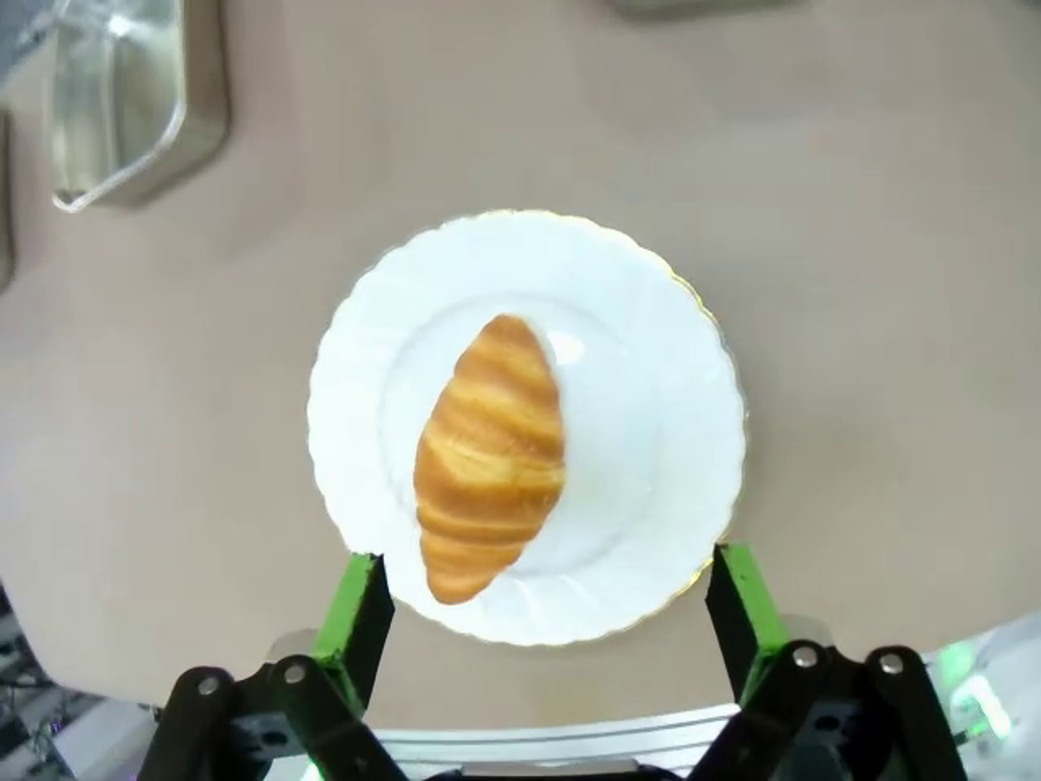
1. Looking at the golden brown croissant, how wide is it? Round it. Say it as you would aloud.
seven centimetres
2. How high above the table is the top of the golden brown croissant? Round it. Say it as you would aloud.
five centimetres
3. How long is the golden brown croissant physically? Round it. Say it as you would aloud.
thirteen centimetres
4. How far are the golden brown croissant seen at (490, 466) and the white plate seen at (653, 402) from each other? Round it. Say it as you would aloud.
eight centimetres
